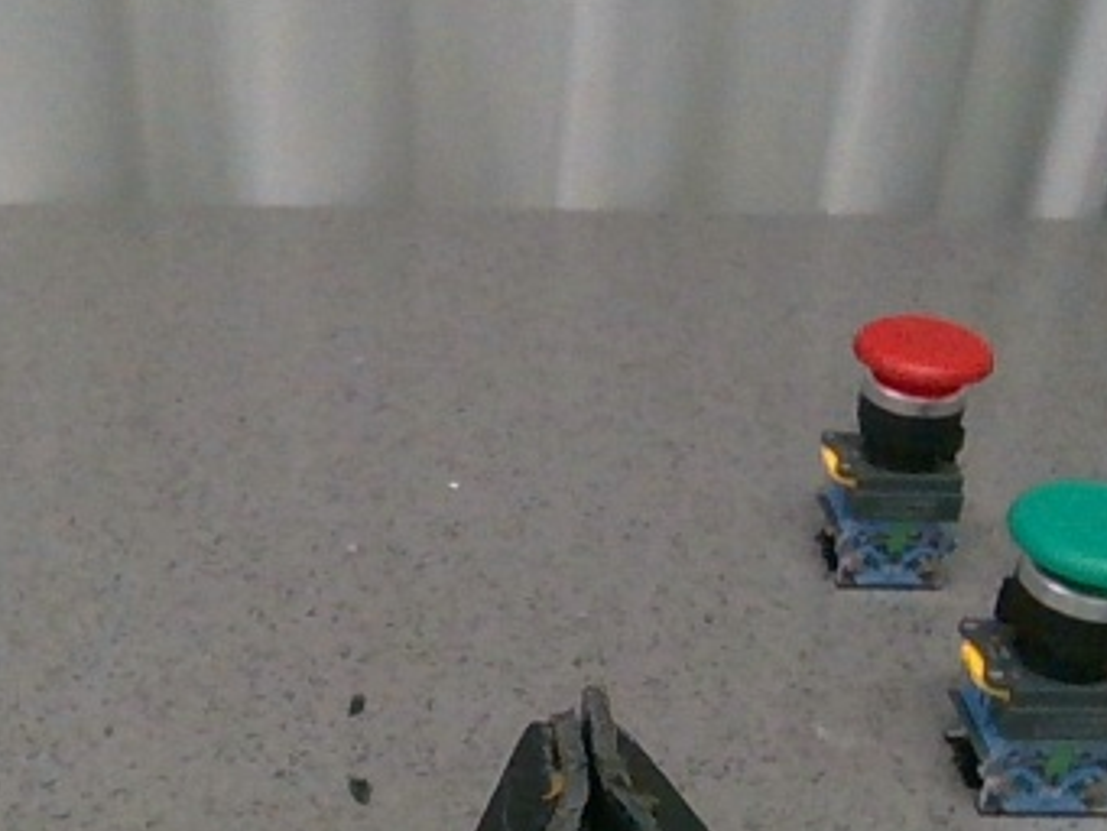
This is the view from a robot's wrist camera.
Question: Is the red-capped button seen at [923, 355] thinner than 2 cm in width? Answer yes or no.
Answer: No.

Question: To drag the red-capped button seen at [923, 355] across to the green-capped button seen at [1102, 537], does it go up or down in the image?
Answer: Down.

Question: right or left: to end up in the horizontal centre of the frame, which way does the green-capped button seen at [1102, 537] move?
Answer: Left.

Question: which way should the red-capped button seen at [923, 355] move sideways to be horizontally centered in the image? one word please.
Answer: Left.

